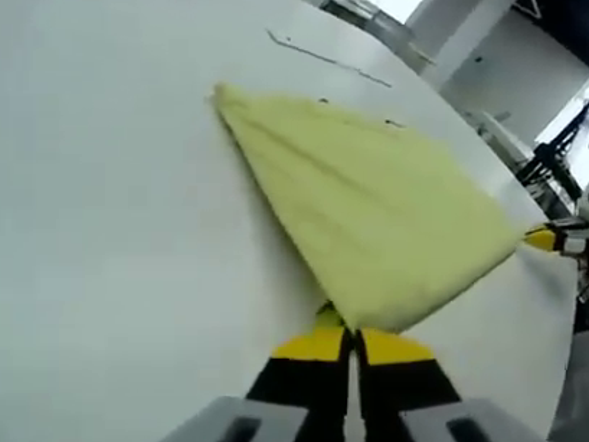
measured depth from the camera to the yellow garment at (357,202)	21.6 centimeters.
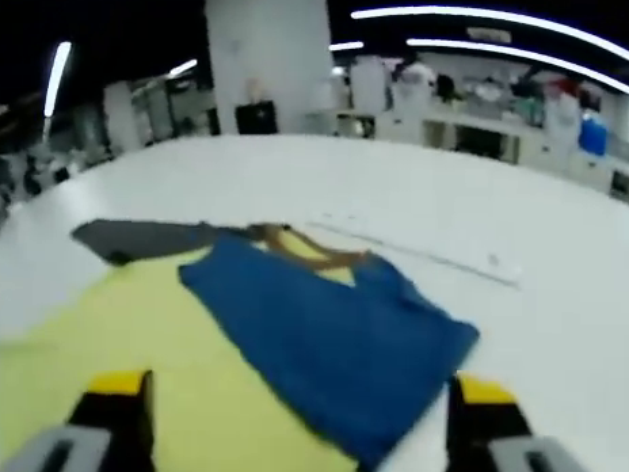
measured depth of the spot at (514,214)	40.3 centimeters.
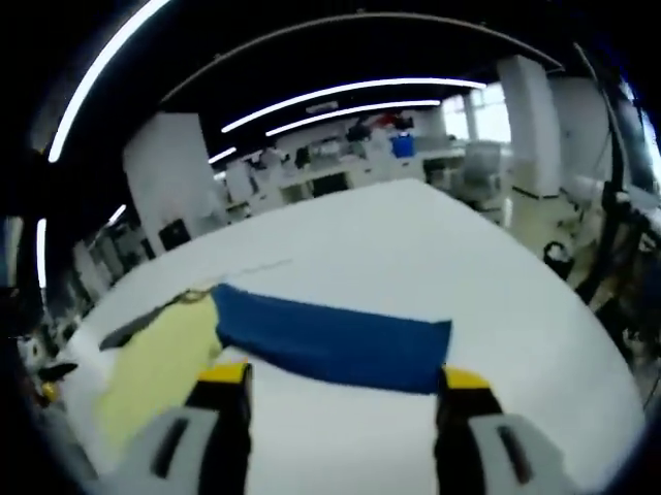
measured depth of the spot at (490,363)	15.8 centimeters.
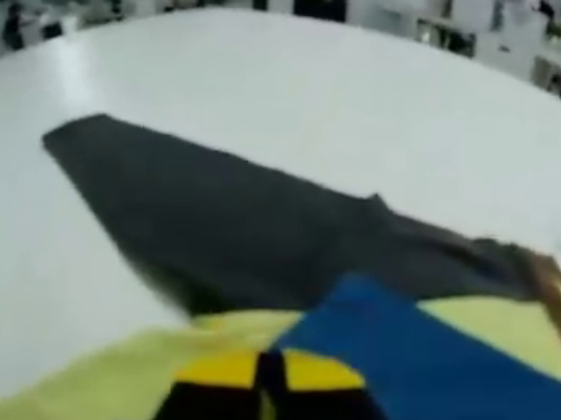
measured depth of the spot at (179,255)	19.0 centimeters.
